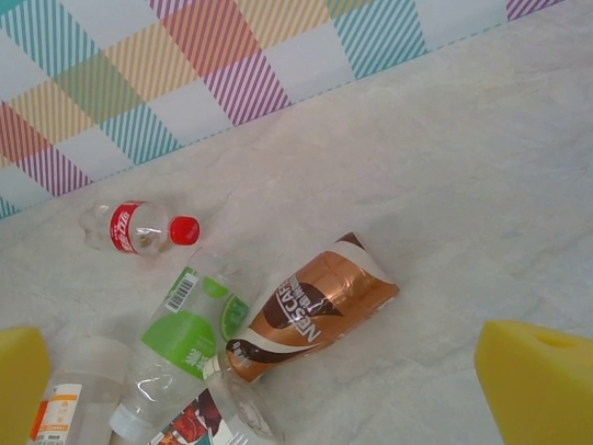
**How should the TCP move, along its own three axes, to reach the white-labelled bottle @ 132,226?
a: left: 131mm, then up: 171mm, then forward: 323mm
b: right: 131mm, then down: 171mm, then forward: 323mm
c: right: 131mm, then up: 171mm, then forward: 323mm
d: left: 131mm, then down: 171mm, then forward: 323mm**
d: left: 131mm, then down: 171mm, then forward: 323mm

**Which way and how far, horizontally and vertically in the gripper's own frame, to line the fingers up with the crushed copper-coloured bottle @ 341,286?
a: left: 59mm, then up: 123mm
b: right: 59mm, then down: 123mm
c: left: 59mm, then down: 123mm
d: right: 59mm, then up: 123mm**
b: right: 59mm, then down: 123mm

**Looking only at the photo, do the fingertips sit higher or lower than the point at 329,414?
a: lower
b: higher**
b: higher

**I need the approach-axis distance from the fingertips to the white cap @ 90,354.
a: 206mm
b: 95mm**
a: 206mm

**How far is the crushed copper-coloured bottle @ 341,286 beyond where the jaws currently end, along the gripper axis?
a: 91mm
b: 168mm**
b: 168mm

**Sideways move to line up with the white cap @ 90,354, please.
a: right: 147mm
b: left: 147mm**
b: left: 147mm

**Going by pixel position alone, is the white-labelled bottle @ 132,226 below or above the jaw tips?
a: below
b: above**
b: above

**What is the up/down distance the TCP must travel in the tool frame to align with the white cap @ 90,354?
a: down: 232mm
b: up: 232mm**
a: down: 232mm

